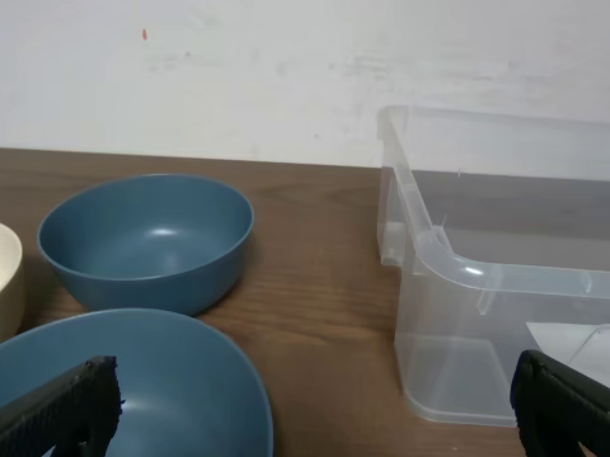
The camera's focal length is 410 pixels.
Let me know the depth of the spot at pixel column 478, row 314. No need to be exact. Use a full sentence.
In this image, the depth of the spot at pixel column 478, row 314 is roughly 8 inches.
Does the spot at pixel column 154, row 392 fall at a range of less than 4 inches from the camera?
No
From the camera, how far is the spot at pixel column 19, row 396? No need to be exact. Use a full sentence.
The distance between the lens and the spot at pixel column 19, row 396 is 9 inches.
